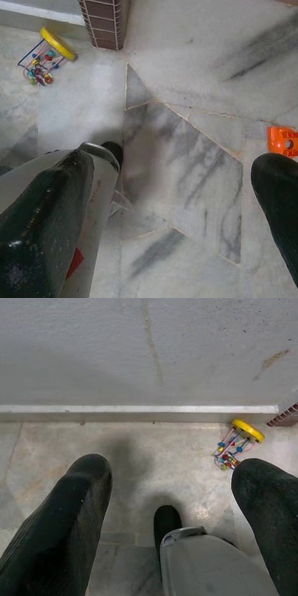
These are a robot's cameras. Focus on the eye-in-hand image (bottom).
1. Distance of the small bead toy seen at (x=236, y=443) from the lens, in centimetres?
65.8 cm
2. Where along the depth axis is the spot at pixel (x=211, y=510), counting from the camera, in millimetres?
638 mm
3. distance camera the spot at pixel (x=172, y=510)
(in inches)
24.9 in
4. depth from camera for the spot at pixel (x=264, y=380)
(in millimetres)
437 mm
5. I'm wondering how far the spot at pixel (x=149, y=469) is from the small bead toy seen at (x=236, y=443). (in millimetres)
241 mm
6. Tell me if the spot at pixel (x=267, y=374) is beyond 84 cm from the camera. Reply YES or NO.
NO
